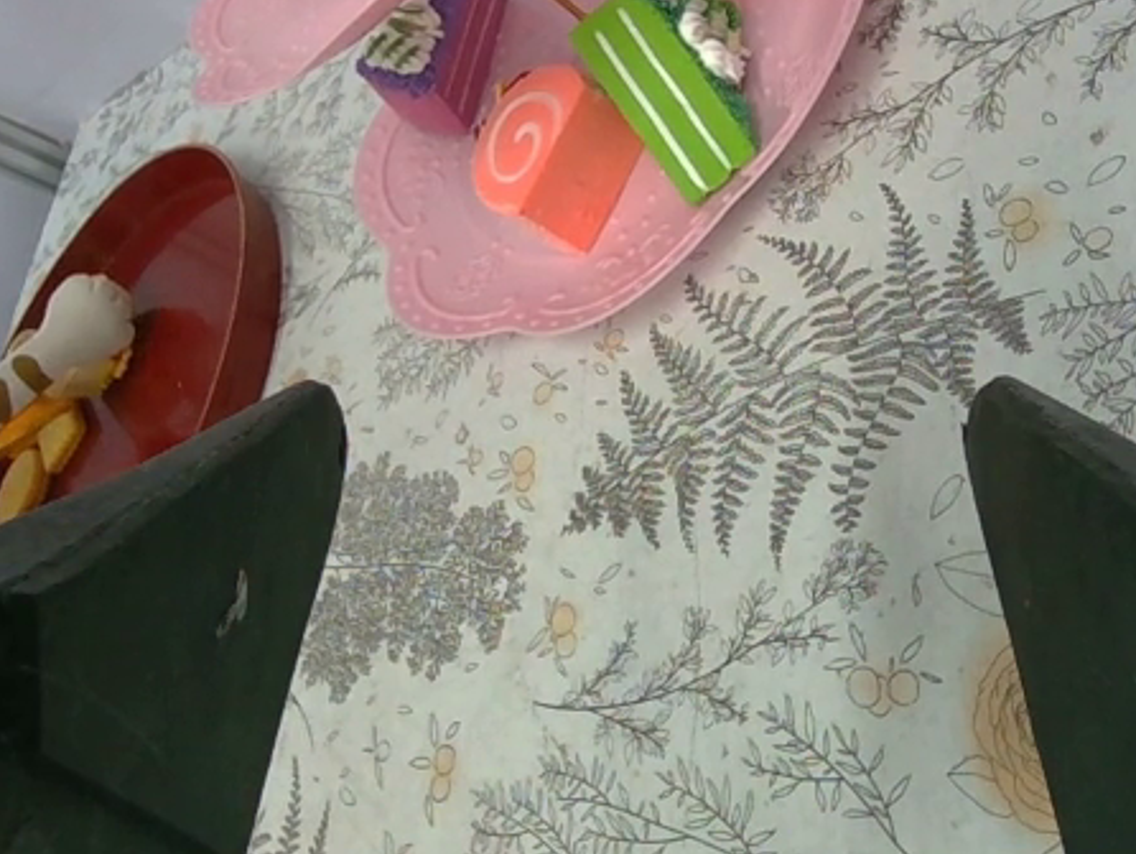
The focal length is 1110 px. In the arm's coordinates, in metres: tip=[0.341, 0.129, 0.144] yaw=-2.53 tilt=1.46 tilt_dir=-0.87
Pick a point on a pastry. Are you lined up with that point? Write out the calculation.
Pastry: pixel (429, 52)
Where the gripper would land, going straight down: (1069, 607)
Gap right in the image ≈ -0.200 m
Gap up in the image ≈ 0.251 m
Image right, in the arm's axes = (cos(yaw), sin(yaw)) = (cos(-2.53), sin(-2.53)) = (-0.819, -0.574)
Image up, in the arm's axes = (-sin(yaw), cos(yaw)) = (0.574, -0.819)
Move = gap right · image right + gap up · image up = -0.200 · (-0.819, -0.574) + 0.251 · (0.574, -0.819) = (0.308, -0.091) m
Goal = tip + move = (0.341, 0.129) + (0.308, -0.091) = (0.649, 0.038) m
Distance to move = √(0.308² + (-0.091)²) = 0.321 m
Lined up (within 0.02 m)? 0.321 ≥ 0.02, so no
